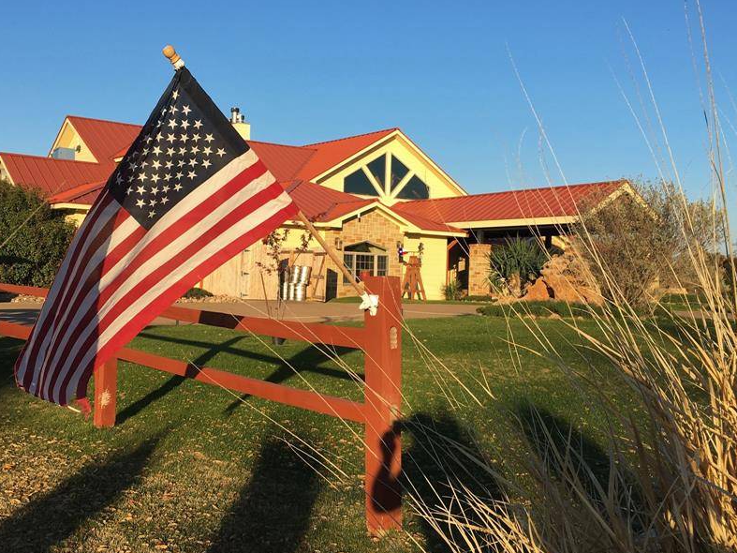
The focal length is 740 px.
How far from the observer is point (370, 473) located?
3857 millimetres

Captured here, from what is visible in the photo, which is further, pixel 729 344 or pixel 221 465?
pixel 221 465

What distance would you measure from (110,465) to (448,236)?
24000mm

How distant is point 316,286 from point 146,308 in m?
20.6

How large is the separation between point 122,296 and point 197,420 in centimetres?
294

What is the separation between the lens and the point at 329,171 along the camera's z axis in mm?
29958

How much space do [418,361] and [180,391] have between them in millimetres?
3158

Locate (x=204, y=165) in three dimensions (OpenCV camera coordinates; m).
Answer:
(-0.80, -0.54, 3.55)

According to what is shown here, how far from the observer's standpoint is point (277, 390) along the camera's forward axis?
4.41 meters

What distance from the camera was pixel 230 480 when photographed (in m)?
4.78

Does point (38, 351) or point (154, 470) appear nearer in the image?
point (38, 351)

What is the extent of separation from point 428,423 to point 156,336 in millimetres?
6941

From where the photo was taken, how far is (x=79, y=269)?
3.76 metres

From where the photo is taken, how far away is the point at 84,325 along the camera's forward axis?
146 inches

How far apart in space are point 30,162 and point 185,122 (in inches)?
1043

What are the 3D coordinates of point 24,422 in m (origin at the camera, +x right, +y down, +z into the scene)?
(-2.98, 1.26, 6.28)

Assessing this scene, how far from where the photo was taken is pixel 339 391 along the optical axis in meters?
7.49

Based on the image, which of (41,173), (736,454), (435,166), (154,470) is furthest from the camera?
(435,166)

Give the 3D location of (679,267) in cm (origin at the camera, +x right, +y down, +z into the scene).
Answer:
(150, -5, 367)

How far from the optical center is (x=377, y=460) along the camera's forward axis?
3.80 m

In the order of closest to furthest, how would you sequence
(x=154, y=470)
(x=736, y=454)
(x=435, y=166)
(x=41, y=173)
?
1. (x=736, y=454)
2. (x=154, y=470)
3. (x=41, y=173)
4. (x=435, y=166)

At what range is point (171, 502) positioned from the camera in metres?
4.39

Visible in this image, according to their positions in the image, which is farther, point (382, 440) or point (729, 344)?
point (382, 440)
